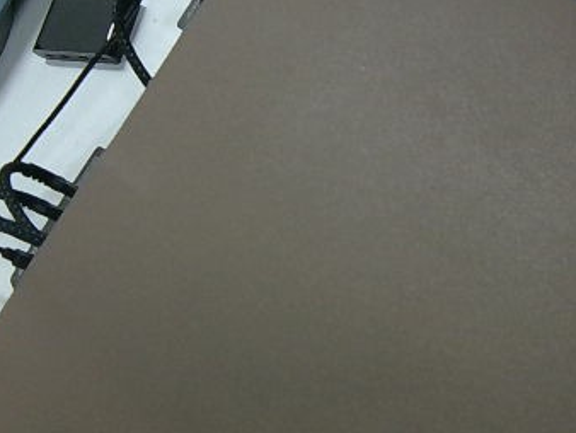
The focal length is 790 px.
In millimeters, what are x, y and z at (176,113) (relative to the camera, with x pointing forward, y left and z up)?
(319, 44, 41)

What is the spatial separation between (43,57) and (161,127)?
262 millimetres

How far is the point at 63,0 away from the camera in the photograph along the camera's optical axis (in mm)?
539

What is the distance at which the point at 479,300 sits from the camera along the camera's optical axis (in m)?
0.229

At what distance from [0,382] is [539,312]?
213mm

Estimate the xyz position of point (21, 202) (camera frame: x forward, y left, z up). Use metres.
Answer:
(0.416, 0.135, 0.007)

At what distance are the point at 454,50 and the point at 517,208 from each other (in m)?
0.062

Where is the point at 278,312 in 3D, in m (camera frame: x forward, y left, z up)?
(0.265, 0.003, -0.032)

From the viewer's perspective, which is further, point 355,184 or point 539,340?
point 355,184

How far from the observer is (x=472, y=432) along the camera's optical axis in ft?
0.715

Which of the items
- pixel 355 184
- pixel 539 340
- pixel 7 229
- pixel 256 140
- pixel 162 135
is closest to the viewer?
pixel 539 340

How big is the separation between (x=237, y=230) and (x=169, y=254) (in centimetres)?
3.0

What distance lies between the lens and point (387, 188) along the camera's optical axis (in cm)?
25.8

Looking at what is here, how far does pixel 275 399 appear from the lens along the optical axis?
0.837 ft

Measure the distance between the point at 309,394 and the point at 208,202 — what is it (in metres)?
0.085

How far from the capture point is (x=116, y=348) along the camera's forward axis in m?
0.297

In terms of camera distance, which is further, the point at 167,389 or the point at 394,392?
the point at 167,389

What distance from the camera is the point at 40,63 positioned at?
0.551 m

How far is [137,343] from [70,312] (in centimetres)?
3.8

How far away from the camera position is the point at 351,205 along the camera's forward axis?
0.862 ft

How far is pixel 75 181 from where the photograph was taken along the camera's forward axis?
48.0cm

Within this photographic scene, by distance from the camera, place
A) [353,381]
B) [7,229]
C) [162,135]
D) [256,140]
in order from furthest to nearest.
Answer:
[7,229], [162,135], [256,140], [353,381]

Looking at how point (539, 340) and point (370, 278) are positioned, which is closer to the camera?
point (539, 340)
